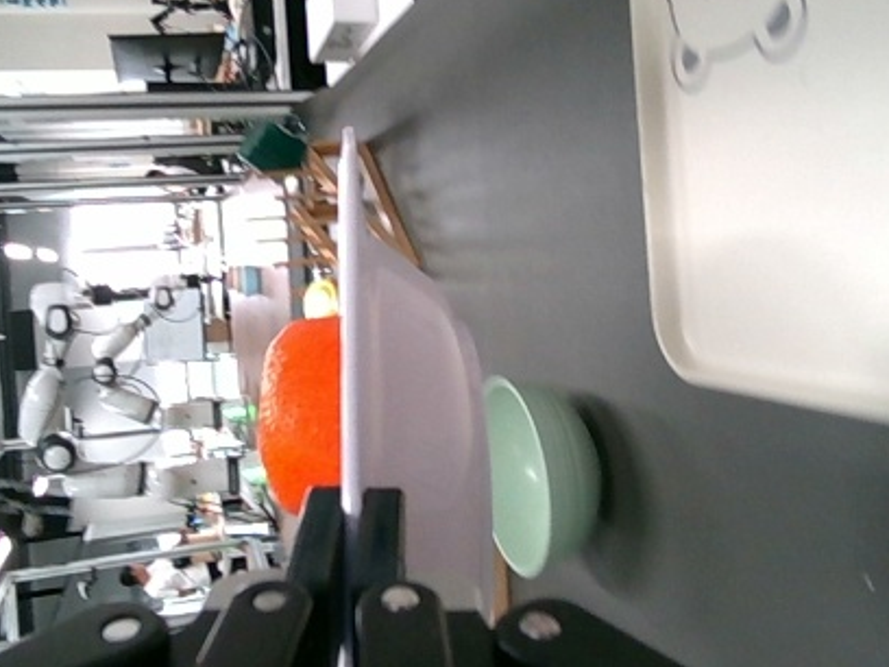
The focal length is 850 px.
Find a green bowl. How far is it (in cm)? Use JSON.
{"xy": [565, 504], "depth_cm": 53.2}
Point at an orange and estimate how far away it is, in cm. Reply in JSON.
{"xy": [297, 413], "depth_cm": 25.1}
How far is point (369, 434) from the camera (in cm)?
17.4
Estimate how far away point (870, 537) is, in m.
0.351
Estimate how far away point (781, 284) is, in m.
0.390
